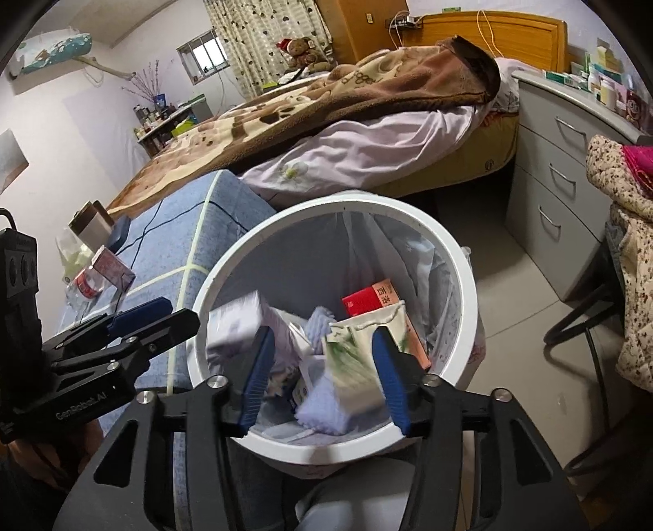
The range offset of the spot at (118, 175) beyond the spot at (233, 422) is one hundred forty-nine centimetres.
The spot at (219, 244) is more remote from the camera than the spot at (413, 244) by twelve centimetres.
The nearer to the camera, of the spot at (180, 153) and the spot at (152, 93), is the spot at (180, 153).
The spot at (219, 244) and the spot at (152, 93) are two hundred ninety centimetres apart.
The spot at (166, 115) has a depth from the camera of one hundred eighty-seven centimetres.
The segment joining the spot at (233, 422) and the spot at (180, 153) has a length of one hundred thirty-two centimetres.
